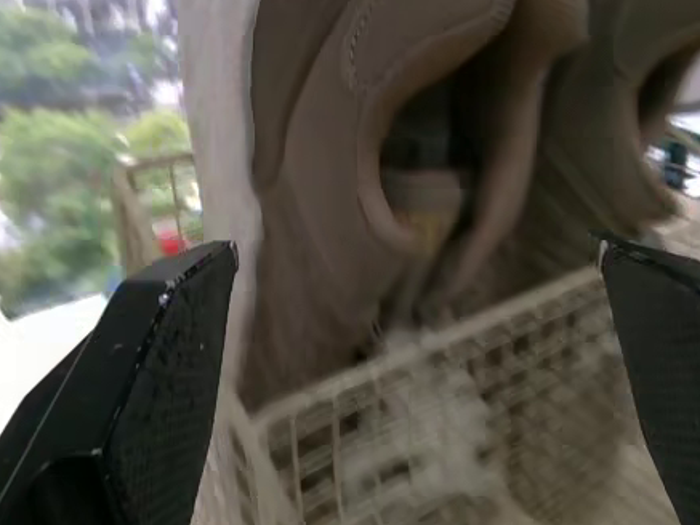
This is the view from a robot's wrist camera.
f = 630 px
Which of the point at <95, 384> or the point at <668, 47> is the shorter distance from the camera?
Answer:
the point at <95, 384>
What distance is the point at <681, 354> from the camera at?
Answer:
78 mm
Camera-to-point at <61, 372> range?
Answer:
68 mm
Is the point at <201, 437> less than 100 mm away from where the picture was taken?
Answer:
yes
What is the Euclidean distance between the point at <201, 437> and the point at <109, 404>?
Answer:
25 mm
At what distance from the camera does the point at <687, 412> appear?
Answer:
78 mm
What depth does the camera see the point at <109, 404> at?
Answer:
63 mm
